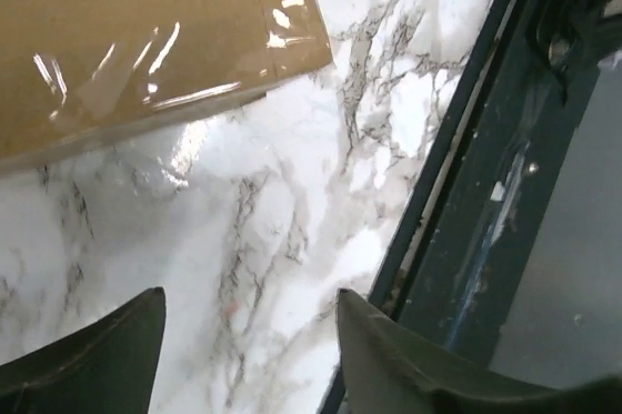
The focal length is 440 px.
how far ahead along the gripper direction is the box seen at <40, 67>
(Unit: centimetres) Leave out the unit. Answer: 1
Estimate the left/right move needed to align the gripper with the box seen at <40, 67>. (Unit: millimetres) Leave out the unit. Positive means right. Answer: -44
